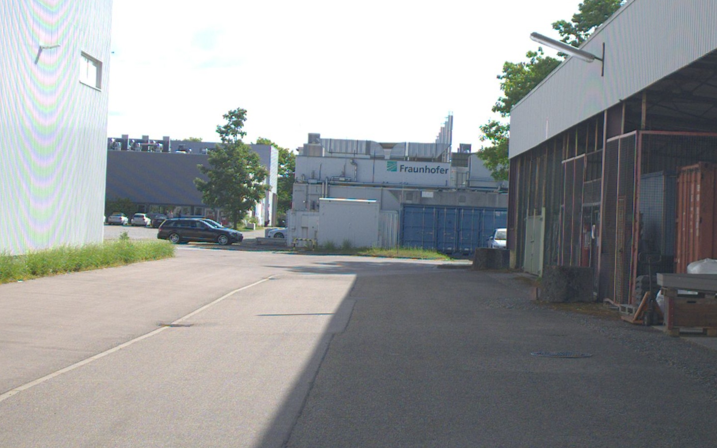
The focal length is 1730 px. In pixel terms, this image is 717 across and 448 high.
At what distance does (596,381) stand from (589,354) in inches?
141

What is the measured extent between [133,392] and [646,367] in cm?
653

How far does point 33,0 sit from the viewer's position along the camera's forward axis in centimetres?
4590

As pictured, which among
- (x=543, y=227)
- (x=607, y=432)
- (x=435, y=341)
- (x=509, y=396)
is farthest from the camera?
(x=543, y=227)

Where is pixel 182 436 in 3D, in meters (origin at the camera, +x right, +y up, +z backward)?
(-1.25, -1.50, -12.30)

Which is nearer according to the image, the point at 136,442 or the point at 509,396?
the point at 136,442

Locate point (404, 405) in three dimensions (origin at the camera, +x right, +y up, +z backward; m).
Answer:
(0.38, -1.52, -14.53)

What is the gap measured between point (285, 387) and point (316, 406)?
1457 millimetres

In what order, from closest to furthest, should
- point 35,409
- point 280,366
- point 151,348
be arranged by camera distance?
point 35,409, point 280,366, point 151,348

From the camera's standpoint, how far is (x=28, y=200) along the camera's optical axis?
152 feet

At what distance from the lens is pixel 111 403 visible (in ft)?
46.9

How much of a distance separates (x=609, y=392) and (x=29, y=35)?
32.3m

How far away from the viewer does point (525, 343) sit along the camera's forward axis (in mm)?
22501

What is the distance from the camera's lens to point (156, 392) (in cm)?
1527

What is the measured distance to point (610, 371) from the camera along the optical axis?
18481 millimetres

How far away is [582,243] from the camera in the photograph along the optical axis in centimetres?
4394

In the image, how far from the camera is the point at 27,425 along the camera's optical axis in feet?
42.0

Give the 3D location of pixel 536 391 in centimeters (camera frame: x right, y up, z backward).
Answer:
(165, -154, -1601)

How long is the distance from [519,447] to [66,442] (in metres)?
3.13

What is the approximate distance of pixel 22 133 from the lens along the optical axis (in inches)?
1786

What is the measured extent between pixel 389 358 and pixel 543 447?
7.29 meters

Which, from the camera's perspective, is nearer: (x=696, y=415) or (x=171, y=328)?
(x=696, y=415)
